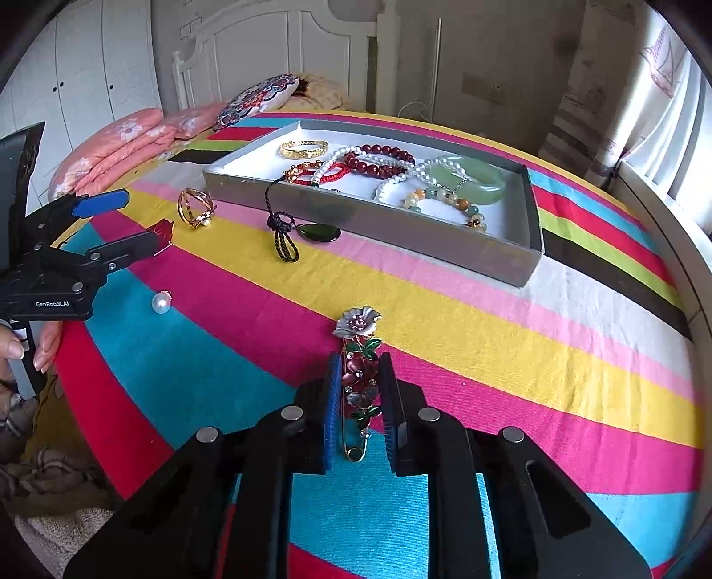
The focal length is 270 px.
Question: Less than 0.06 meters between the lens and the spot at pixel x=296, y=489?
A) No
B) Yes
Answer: A) No

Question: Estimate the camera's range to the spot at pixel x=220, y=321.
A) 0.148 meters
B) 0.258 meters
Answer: A) 0.148 meters

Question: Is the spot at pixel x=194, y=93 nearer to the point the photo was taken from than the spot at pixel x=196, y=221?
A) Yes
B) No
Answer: B) No

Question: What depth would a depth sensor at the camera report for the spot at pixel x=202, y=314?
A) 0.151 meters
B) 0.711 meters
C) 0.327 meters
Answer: A) 0.151 meters

